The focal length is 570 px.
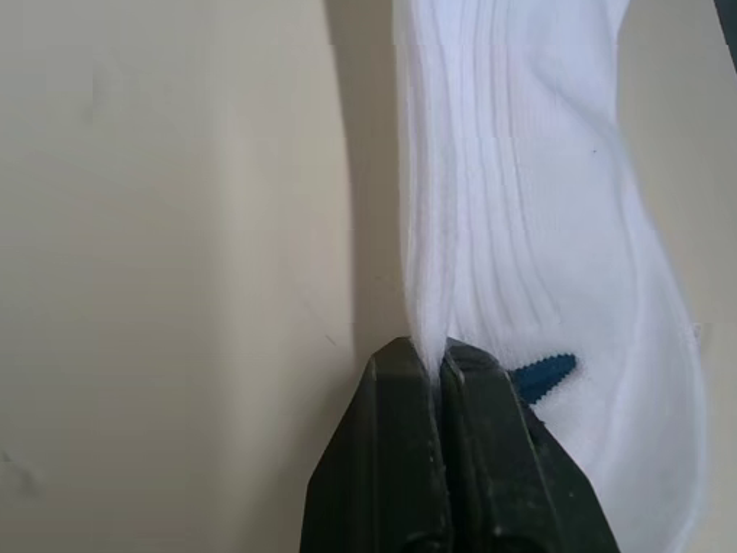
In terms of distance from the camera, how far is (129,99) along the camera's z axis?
110 millimetres

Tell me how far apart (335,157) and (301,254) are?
0.076 ft

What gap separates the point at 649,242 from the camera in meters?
0.125

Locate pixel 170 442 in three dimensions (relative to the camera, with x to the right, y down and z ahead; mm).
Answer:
(-31, 26, 87)

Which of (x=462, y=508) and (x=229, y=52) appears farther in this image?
(x=229, y=52)

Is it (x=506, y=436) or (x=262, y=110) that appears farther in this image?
(x=262, y=110)

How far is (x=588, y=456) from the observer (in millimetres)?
98

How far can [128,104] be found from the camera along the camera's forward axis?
0.109 m

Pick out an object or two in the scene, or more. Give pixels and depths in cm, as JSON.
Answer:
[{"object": "ribbed cuff", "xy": [430, 355], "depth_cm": 8.7}]

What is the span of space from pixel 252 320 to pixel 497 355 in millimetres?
43

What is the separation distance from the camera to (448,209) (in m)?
0.103

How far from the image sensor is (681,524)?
0.332ft

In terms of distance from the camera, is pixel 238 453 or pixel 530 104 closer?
pixel 238 453

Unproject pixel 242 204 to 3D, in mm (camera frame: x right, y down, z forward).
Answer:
(-23, -13, 107)

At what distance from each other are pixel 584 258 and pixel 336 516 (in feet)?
0.253

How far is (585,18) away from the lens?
0.143 m

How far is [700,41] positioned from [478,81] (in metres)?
0.105

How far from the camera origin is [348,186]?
11.4 cm
